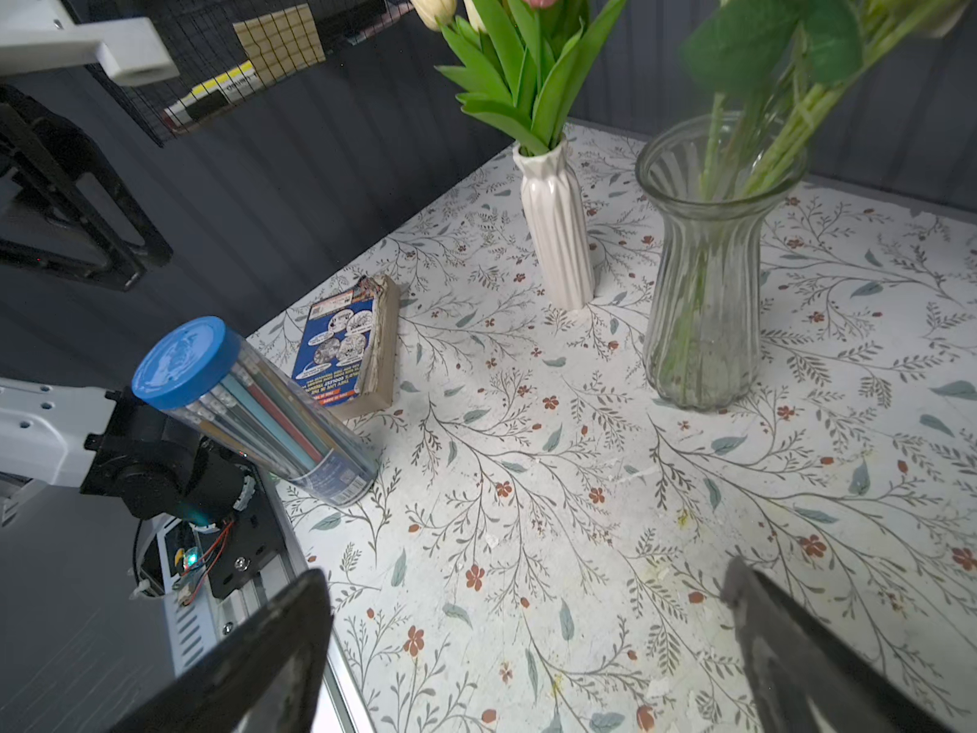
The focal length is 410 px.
If the tube were knocked directly away from the white vase, would it slide toward the right or left edge of the picture? Format: JSON
Answer: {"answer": "left"}
Someone told to hand over the left one of the tube and the white vase, as seen in this photo, gives the tube. Was that wrong? Format: JSON
Answer: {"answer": "no"}
If a horizontal line swept down the image from its top edge, which would it touch first, the tube or the white vase? Format: JSON
Answer: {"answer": "the white vase"}
Reading the image line by line, starting at the top like a page of text, which of the tube or the white vase comes earlier? Format: JSON
Answer: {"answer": "the white vase"}
